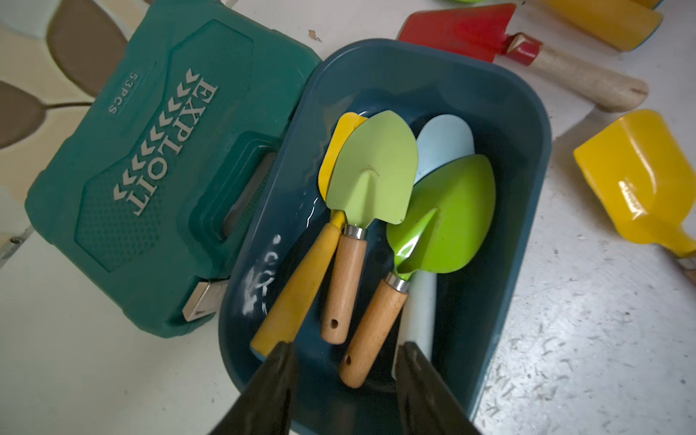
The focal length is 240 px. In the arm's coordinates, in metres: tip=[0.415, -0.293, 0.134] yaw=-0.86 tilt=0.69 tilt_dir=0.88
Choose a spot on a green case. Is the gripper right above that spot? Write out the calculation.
Green case: at (136, 191)
Where the gripper would land: (364, 313)
Offset right in the image ≈ -0.183 m
Offset up in the image ≈ 0.091 m
Image right, in the arm's axes = (cos(yaw), sin(yaw)) = (cos(-0.86), sin(-0.86)) = (0.652, -0.758)
Image up, in the arm's axes = (-sin(yaw), cos(yaw)) = (0.758, 0.652)
Move = offset right × image right + offset up × image up = -0.183 × (0.652, -0.758) + 0.091 × (0.758, 0.652) = (-0.050, 0.198) m
Target = tip + move = (0.415, -0.293) + (-0.050, 0.198) = (0.365, -0.095) m
Length of the move = √((-0.050)² + 0.198²) = 0.204 m
Lined up (within 0.02 m)? 0.204 ≥ 0.02, so no
